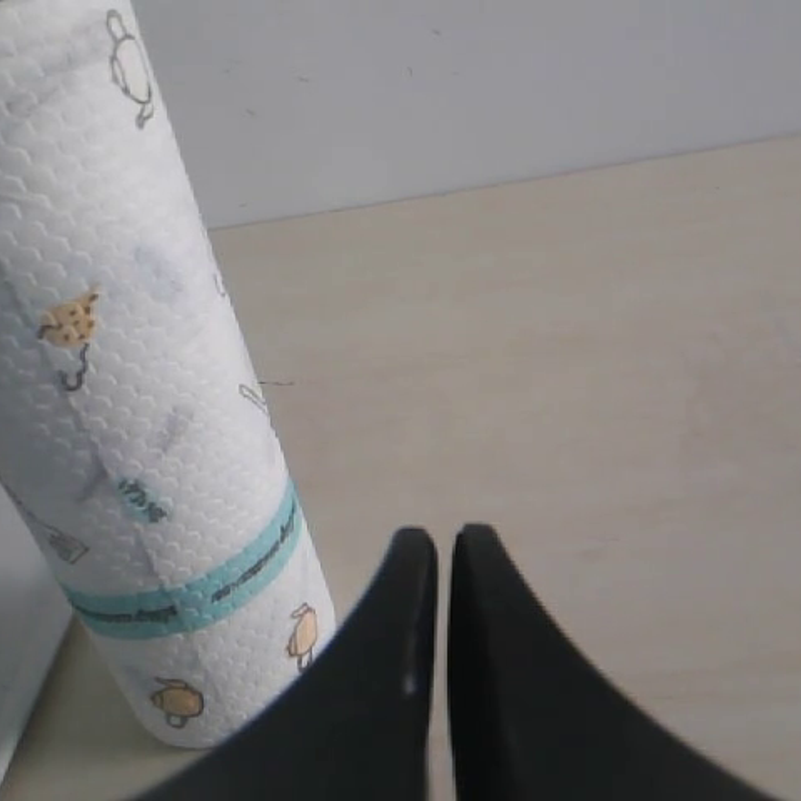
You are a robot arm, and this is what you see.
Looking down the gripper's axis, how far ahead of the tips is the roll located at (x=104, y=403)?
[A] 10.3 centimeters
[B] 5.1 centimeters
[A]
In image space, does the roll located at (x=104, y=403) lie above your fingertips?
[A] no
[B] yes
[B]
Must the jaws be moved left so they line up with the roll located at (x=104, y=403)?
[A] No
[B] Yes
[B]
